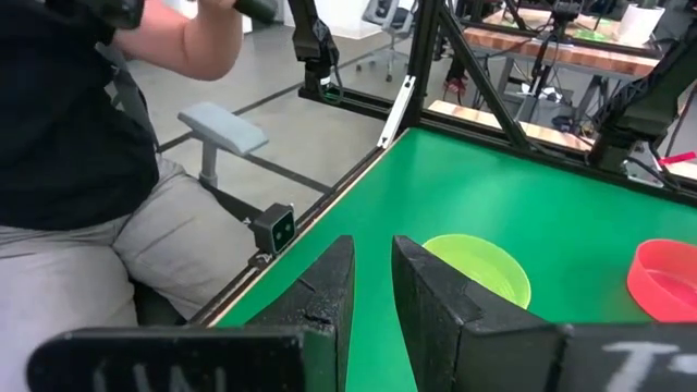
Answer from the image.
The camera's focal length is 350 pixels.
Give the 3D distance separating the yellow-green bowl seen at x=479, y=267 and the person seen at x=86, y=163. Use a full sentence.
In the real scene, the yellow-green bowl seen at x=479, y=267 and the person seen at x=86, y=163 are separated by 51.6 cm, point to point.

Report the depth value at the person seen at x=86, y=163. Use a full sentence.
From the lens, the person seen at x=86, y=163 is about 46.1 cm away.

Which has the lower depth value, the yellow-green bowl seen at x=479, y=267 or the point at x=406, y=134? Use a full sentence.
Between the yellow-green bowl seen at x=479, y=267 and the point at x=406, y=134, the lens is nearest to the yellow-green bowl seen at x=479, y=267.

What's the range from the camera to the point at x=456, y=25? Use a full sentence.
The camera sees the point at x=456, y=25 at a depth of 66.5 cm.

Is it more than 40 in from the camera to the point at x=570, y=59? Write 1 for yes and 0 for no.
1

